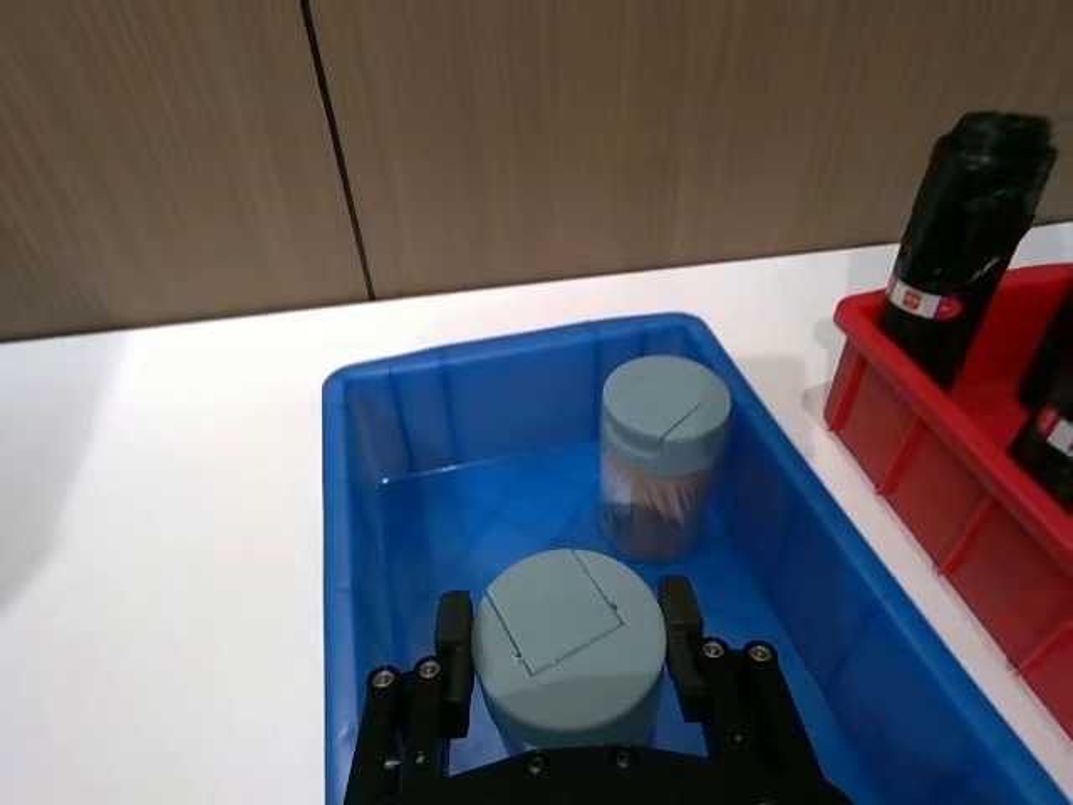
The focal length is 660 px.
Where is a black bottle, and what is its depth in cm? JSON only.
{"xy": [990, 168], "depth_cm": 24.3}
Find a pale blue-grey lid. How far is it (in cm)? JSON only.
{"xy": [664, 411], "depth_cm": 24.4}
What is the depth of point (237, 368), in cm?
40.6
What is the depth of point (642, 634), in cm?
16.6
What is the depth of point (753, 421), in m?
0.260
